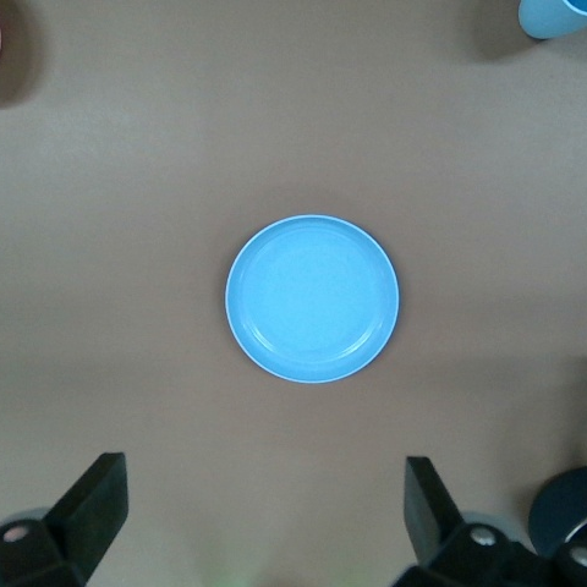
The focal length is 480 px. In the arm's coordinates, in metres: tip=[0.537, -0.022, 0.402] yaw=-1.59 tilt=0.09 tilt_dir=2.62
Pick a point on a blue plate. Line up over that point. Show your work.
Blue plate: at (313, 287)
Spot straight below the gripper: (303, 281)
Gap right in the picture ~ 0.012 m
Gap up in the picture ~ -0.008 m
Picture right, in the arm's axes = (cos(yaw), sin(yaw)) = (cos(-1.59), sin(-1.59)) = (-0.019, -1.000)
Picture up, in the arm's axes = (-sin(yaw), cos(yaw)) = (1.000, -0.019)
Move = gap right * picture right + gap up * picture up = 0.012 * (-0.019, -1.000) + (-0.008) * (1.000, -0.019) = (-0.008, -0.012) m
New position = tip + move = (0.537, -0.022) + (-0.008, -0.012) = (0.529, -0.034) m
Length of the move = sqrt((-0.008)**2 + (-0.012)**2) = 0.014 m
Lined up before the move (within 0.02 m)? 0.014 < 0.02, so yes
